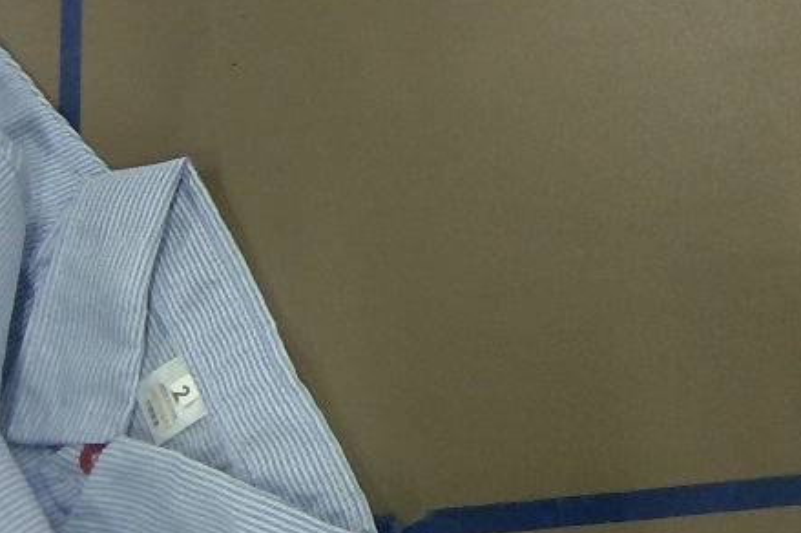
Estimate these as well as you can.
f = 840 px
Does a 0.4 inches opening suffice to grasp the small white neck label at [168, 398] across its width? Return a boolean.
Answer: False
the depth at the red button at [84, 460], in inches? A rough figure will do.
Answer: 12 inches
Camera-to-small white neck label at [168, 398] range, in inches? A rough figure will do.
Answer: 12 inches
